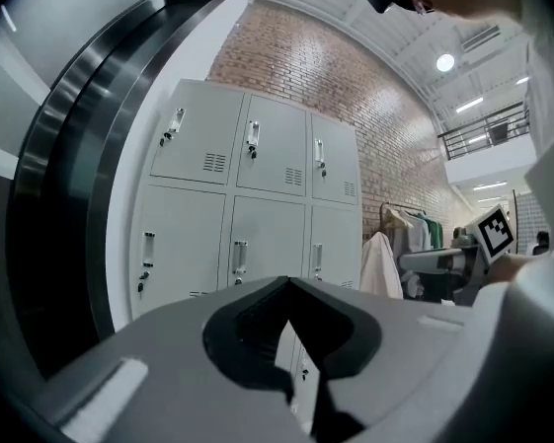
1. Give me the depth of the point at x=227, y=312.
6.3 cm
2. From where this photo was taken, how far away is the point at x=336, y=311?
6.5 cm
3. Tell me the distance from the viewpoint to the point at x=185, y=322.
5.2 cm
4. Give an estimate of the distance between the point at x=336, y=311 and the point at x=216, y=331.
5.4 cm
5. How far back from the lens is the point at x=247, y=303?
7.2 cm
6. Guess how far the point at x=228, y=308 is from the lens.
6.6 cm
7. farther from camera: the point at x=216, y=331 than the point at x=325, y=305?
No
